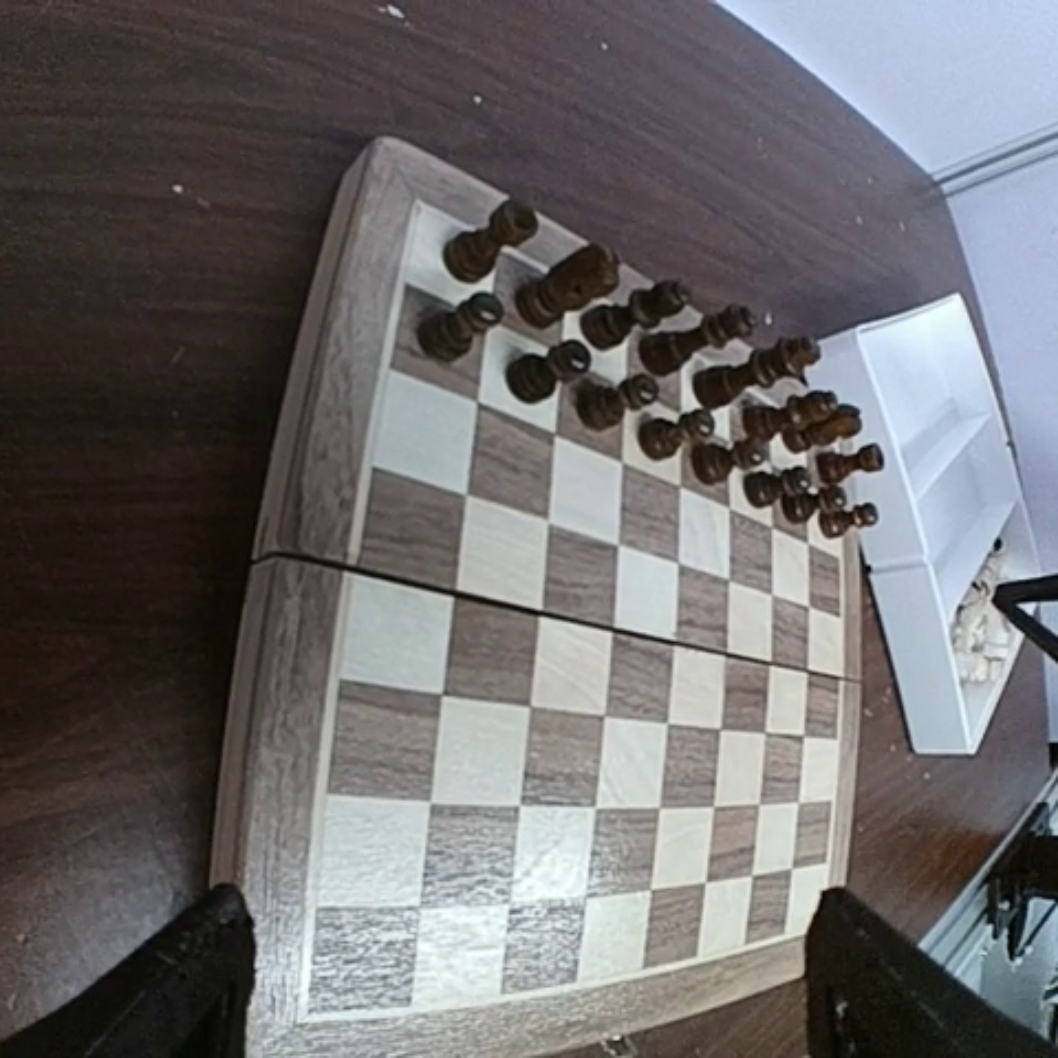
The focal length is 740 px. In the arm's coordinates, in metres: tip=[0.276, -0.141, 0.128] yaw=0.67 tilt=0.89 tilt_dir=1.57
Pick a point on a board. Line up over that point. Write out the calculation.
Board: at (536, 805)
Where the gripper would land: (298, 836)
Error right in the image ≈ 0.074 m
Error up in the image ≈ 0.005 m
Image right, in the arm's axes = (cos(yaw), sin(yaw)) = (cos(0.67), sin(0.67)) = (0.784, 0.621)
Image up, in the arm's axes = (-sin(yaw), cos(yaw)) = (-0.621, 0.784)
Move = error right * image right + error up * image up = 0.074 * (0.784, 0.621) + 0.005 * (-0.621, 0.784) = (0.055, 0.050) m
New position = tip + move = (0.276, -0.141) + (0.055, 0.050) = (0.331, -0.091) m
Length of the move = sqrt(0.055^2 + 0.050^2) = 0.074 m
Lined up before the move (within 0.02 m)? 0.074 >= 0.02, so no
